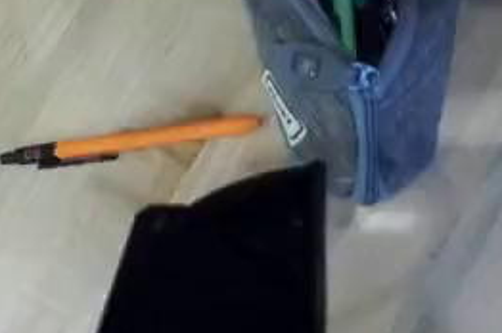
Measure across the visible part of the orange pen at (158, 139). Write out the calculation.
Real size: about 14.6 cm
Opposite edges: (3, 163), (260, 124)
Apparent size = sqrt((260 - 3)^2 + (163 - 124)^2) = 260 px
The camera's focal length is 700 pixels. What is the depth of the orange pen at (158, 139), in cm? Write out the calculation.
Depth = focal length * real size / apparent size = 700 * 14.6 / 260 = 39.3 cm
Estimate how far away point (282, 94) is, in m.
0.321
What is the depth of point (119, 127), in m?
0.392
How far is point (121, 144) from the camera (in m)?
0.382
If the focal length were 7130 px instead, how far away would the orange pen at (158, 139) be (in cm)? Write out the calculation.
Depth = focal length * real size / apparent size = 7130 * 14.6 / 260 = 400.4 cm
